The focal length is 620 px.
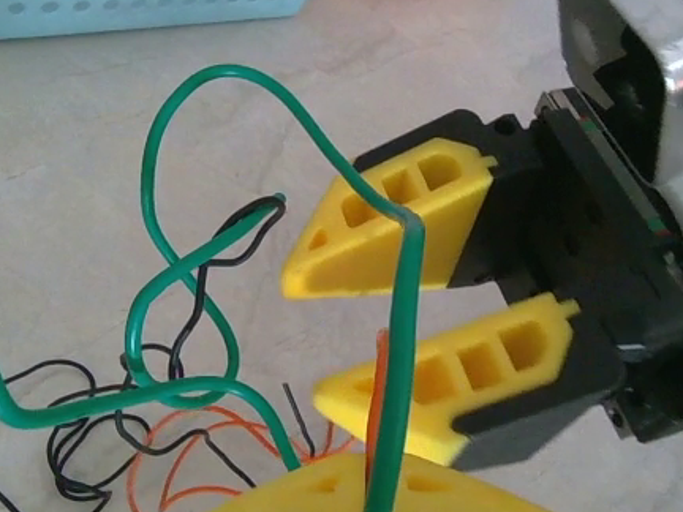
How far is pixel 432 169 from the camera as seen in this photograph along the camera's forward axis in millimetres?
171

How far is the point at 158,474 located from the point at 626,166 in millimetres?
201

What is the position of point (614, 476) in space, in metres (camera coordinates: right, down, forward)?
(0.158, 0.128, 0.352)

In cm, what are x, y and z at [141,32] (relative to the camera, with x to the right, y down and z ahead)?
(-10.9, -12.2, 34.2)

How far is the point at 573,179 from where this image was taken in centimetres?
15.9

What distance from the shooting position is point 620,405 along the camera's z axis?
0.522 ft

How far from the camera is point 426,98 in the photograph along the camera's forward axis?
1.420 ft

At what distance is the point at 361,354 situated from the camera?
31.2 cm

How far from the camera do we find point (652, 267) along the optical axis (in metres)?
0.141

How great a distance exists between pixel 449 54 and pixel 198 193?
0.834 feet

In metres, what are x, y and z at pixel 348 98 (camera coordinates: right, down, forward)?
(0.005, -0.100, 0.395)

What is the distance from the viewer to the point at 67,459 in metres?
0.233

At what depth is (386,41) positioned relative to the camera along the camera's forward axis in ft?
1.451

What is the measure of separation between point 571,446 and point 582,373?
24.3cm

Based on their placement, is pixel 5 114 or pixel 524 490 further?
pixel 524 490

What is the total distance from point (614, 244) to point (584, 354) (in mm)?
31

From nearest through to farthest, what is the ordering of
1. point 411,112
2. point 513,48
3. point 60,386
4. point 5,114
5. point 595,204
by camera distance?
point 595,204
point 60,386
point 5,114
point 411,112
point 513,48

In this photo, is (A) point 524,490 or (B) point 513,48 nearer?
(A) point 524,490

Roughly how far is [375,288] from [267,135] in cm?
18.8

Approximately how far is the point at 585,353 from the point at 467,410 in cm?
2.9

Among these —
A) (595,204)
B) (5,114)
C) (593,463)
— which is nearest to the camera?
(595,204)

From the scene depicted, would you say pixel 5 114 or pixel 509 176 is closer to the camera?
pixel 509 176

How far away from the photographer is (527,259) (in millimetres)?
190
